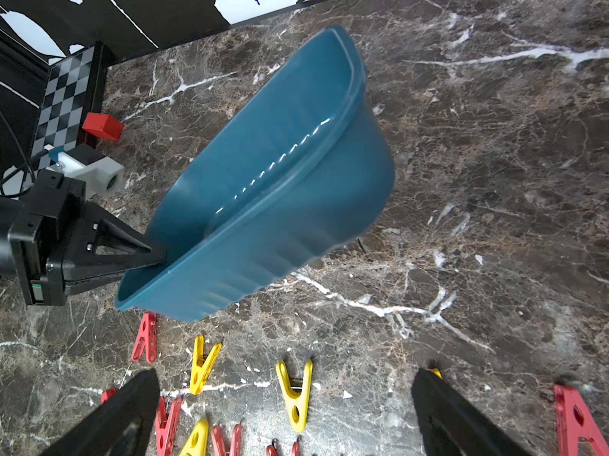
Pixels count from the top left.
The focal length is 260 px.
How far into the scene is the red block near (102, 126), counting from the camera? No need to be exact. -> approximately 0.40 m
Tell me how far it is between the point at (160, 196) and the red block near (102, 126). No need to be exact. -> approximately 0.17 m
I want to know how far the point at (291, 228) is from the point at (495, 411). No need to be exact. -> approximately 0.22 m
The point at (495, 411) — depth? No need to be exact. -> approximately 0.21 m
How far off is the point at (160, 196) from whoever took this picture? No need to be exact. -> approximately 0.36 m
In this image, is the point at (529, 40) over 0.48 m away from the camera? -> no
